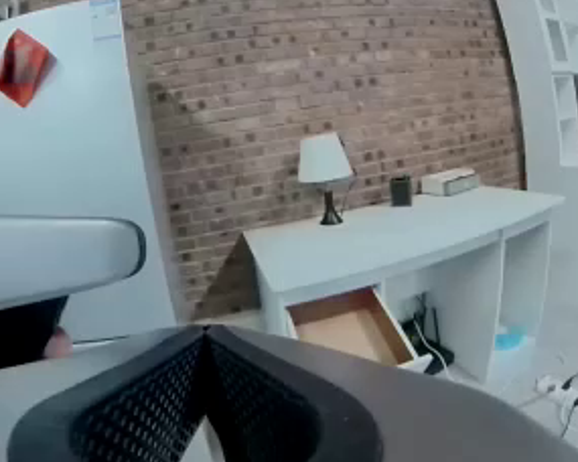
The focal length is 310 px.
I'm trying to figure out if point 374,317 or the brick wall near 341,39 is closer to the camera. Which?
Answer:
point 374,317
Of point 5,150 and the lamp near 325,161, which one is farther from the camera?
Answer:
the lamp near 325,161
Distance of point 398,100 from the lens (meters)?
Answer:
1.438 m
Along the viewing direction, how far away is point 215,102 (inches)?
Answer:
46.4 in
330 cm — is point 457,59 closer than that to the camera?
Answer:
yes
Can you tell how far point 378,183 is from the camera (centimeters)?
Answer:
149.7 cm
